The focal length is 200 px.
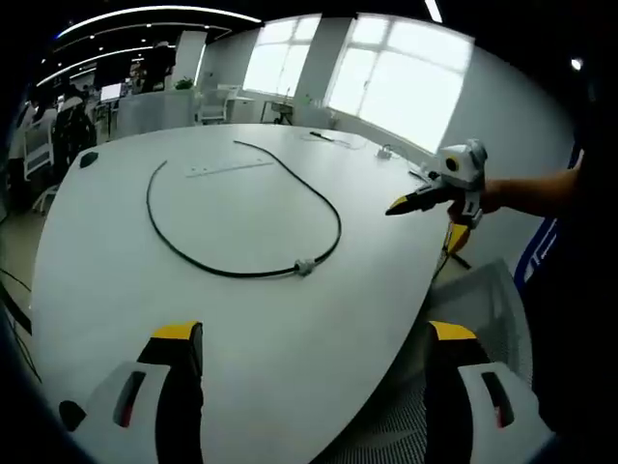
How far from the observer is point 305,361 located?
8.14 inches

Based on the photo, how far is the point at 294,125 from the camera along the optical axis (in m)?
1.538

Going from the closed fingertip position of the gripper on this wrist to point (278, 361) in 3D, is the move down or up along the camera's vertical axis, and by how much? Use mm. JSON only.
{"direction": "down", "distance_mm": 85}

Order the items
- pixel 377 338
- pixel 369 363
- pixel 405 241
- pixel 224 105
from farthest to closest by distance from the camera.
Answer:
pixel 224 105 → pixel 405 241 → pixel 377 338 → pixel 369 363

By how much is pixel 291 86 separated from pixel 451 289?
377.9cm

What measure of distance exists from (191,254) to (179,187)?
0.739 ft

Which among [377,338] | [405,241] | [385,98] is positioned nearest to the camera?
[377,338]

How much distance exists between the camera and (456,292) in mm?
305

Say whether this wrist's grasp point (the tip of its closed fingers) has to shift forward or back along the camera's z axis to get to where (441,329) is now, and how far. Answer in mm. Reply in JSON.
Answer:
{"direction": "back", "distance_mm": 31}

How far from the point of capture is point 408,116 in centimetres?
200.6

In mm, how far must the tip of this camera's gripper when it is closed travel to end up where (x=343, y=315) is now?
173

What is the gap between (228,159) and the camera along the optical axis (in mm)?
582

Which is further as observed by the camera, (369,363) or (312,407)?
(369,363)

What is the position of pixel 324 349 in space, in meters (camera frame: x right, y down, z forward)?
(0.015, 0.143, 0.226)

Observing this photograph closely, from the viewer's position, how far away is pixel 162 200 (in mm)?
342

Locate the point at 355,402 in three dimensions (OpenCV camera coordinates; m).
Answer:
(0.050, 0.196, 0.174)

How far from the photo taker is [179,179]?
419mm

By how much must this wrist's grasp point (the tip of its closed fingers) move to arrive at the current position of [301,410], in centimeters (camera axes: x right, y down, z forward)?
(-1.5, 12.8, 4.1)

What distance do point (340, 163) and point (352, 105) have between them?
7.302ft

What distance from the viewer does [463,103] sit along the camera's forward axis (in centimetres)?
146.6

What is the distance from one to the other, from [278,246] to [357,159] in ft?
2.877

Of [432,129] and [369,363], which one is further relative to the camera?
[432,129]

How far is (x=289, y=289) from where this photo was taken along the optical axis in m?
0.284

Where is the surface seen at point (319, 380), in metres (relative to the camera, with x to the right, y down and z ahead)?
(0.008, 0.167, 0.191)

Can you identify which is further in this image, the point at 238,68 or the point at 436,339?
the point at 238,68

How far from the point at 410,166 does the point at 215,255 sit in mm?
1700

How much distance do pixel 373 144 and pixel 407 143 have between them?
693mm
